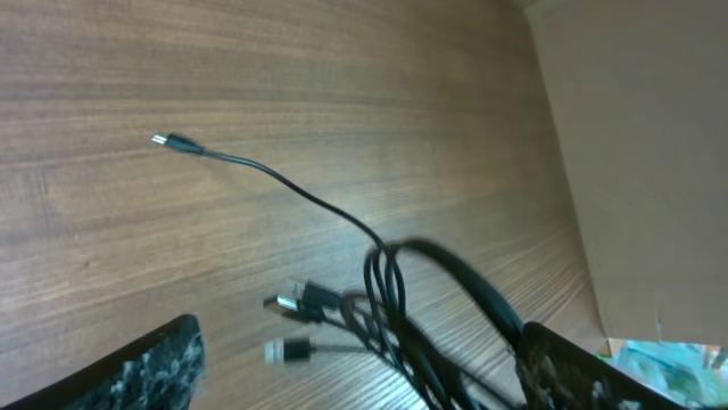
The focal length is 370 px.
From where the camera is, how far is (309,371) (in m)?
0.36

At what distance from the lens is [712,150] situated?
26.92 inches

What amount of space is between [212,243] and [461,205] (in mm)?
374

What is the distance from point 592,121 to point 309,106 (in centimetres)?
69.7

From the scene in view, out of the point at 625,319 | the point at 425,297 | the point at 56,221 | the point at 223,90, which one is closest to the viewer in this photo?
the point at 56,221

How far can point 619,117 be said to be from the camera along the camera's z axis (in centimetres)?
77.7

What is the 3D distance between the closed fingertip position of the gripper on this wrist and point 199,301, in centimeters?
26.0

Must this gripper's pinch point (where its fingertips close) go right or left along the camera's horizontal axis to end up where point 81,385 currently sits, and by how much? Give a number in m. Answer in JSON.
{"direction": "left", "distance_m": 0.045}

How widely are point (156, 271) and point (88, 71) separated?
0.543ft

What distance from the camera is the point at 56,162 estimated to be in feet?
0.87

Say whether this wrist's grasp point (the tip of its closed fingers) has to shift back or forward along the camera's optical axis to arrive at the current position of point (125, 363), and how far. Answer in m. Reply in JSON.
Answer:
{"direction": "back", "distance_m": 0.029}

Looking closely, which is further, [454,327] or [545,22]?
[545,22]

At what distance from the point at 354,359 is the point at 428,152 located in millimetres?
299

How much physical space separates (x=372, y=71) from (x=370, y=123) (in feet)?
0.25

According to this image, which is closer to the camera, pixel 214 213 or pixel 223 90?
pixel 214 213

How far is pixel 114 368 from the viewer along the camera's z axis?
64 millimetres

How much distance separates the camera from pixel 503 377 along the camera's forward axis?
0.57m

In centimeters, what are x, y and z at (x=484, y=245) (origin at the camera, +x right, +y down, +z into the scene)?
(19.1, 6.3, 59.1)

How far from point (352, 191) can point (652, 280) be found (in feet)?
2.44

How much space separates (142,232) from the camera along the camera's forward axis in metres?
0.29

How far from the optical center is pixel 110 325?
0.27 meters

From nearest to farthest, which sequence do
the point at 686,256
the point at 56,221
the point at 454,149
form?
the point at 56,221 < the point at 454,149 < the point at 686,256

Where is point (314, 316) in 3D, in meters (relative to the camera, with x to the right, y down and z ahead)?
(-0.052, 0.112, 0.377)

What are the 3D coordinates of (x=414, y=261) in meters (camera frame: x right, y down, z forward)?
(0.065, 0.072, 0.484)

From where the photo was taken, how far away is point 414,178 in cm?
50.9

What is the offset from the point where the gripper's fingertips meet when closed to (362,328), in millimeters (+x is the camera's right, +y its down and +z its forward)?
(-2, 103, 318)

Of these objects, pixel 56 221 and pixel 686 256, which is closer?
pixel 56 221
